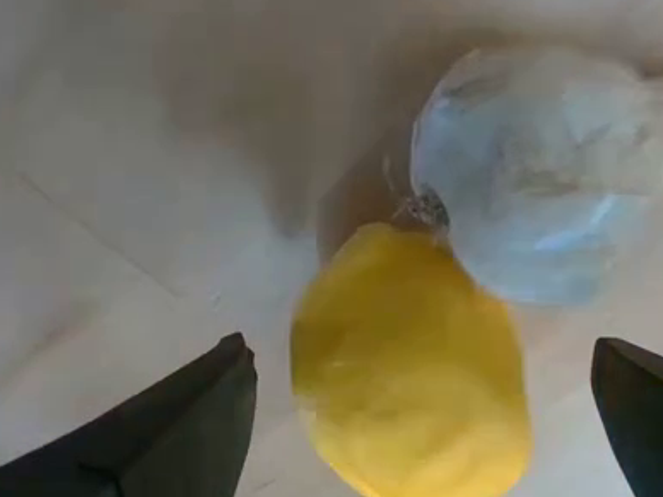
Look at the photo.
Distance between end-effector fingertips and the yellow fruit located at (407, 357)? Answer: 0.4in.
